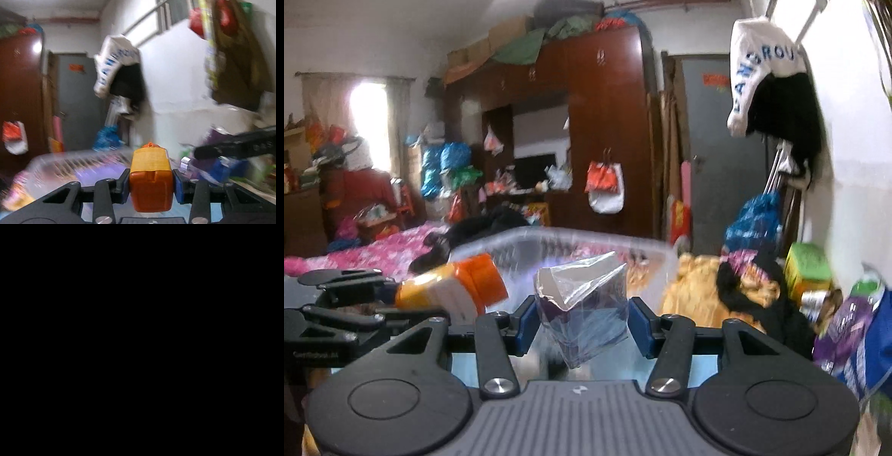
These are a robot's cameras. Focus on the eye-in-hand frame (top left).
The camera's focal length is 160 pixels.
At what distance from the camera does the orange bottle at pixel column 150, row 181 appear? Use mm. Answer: I'd say 114 millimetres.
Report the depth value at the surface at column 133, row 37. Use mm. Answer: It's 1694 millimetres away.
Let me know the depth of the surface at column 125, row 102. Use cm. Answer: 151.2 centimetres from the camera.
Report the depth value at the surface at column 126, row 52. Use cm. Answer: That's 150.7 centimetres.
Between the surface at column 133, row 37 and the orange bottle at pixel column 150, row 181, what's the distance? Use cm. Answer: approx 182.1 centimetres
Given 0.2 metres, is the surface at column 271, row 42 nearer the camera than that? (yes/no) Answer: No
